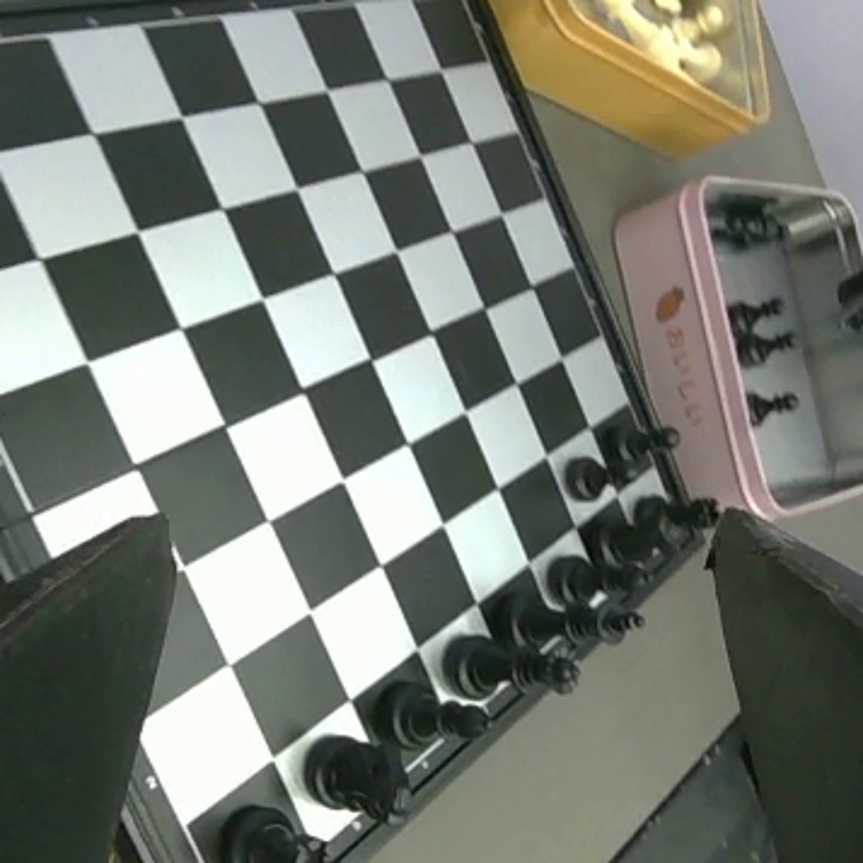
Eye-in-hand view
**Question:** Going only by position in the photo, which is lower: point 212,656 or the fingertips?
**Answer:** point 212,656

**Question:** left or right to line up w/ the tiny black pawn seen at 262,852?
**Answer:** left

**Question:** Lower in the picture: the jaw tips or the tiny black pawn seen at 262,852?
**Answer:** the tiny black pawn seen at 262,852

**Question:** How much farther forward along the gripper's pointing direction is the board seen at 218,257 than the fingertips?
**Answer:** 17.8 centimetres

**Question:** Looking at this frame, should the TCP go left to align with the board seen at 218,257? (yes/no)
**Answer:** yes

